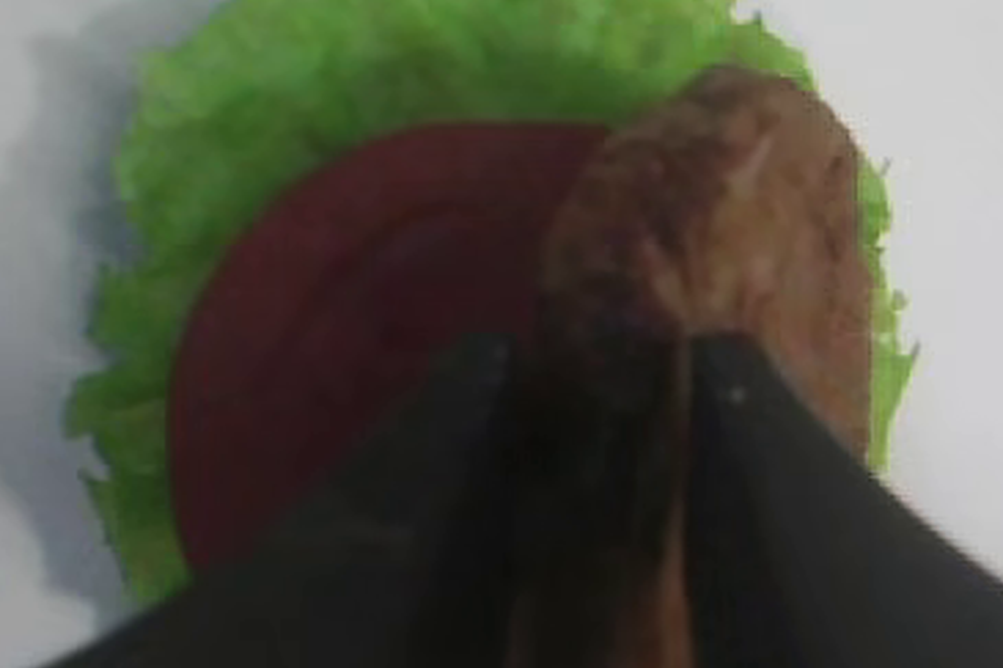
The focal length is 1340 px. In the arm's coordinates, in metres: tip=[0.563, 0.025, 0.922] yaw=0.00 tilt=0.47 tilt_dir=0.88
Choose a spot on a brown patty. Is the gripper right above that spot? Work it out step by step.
Brown patty: at (704, 221)
Going straight down, the gripper lands at: (607, 434)
Gap right in the picture ≈ 0.010 m
Gap up in the picture ≈ 0.019 m
Picture right, in the arm's axes = (cos(yaw), sin(yaw)) = (cos(0.00), sin(0.00)) = (1.000, 0.000)
Picture up, in the arm's axes = (-sin(yaw), cos(yaw)) = (0.000, 1.000)
Move = gap right * picture right + gap up * picture up = 0.010 * (1.000, 0.000) + 0.019 * (0.000, 1.000) = (0.010, 0.019) m
New position = tip + move = (0.563, 0.025) + (0.010, 0.019) = (0.573, 0.044) m
Length of the move = sqrt(0.010^2 + 0.019^2) = 0.021 m
Lined up (within 0.02 m)? 0.021 >= 0.02, so no
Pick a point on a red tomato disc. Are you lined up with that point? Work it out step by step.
Red tomato disc: at (399, 254)
Going straight down, the gripper lands at: (607, 434)
Gap right in the picture ≈ -0.010 m
Gap up in the picture ≈ 0.011 m
Picture right, in the arm's axes = (cos(yaw), sin(yaw)) = (cos(0.00), sin(0.00)) = (1.000, 0.000)
Picture up, in the arm's axes = (-sin(yaw), cos(yaw)) = (0.000, 1.000)
Move = gap right * picture right + gap up * picture up = -0.010 * (1.000, 0.000) + 0.011 * (0.000, 1.000) = (-0.010, 0.011) m
New position = tip + move = (0.563, 0.025) + (-0.010, 0.011) = (0.553, 0.036) m
Length of the move = sqrt((-0.010)^2 + 0.011^2) = 0.015 m
Lined up (within 0.02 m)? 0.015 < 0.02, so yes
